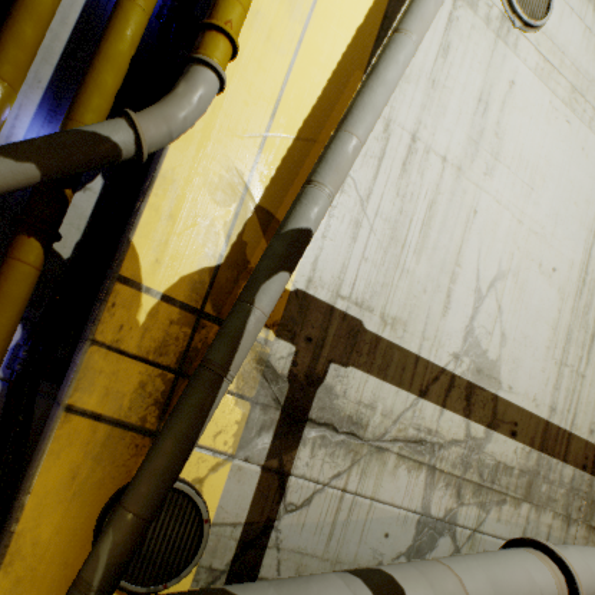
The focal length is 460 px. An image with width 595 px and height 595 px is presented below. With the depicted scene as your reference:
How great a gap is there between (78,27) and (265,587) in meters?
4.08

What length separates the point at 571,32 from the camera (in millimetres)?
6144

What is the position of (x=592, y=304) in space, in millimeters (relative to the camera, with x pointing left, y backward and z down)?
(-3506, -6100, 132)

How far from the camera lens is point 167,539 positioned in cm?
301

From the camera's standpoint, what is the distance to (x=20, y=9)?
2909 millimetres

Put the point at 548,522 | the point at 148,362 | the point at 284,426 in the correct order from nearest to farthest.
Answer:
1. the point at 148,362
2. the point at 284,426
3. the point at 548,522

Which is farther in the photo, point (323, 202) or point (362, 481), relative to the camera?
point (362, 481)

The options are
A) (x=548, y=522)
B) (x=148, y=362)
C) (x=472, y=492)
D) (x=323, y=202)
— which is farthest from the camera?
(x=548, y=522)

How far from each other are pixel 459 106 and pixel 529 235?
161 centimetres

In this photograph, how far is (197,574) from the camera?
3157 millimetres

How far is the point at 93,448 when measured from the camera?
285 cm

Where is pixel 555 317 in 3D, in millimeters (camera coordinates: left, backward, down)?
(-2890, -5688, 269)

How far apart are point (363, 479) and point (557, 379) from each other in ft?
9.56

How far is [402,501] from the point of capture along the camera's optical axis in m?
4.27

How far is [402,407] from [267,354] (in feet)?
4.97

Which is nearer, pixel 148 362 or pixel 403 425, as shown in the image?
pixel 148 362

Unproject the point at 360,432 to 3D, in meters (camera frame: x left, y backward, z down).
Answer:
(-0.54, -4.07, 1.21)

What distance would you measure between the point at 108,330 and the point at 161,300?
1.41 ft

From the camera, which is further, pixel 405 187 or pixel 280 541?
pixel 405 187

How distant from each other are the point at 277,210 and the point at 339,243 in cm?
65

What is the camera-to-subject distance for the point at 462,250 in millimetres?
4922

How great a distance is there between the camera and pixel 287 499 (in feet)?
11.9

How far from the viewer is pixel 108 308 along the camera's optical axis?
299cm
